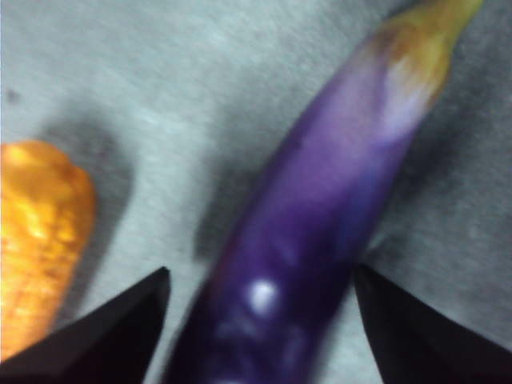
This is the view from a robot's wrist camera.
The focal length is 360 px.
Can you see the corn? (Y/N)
Y

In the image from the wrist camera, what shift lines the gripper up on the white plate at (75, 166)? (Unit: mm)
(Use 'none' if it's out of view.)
none

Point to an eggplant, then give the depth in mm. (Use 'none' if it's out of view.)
(320, 224), 90 mm

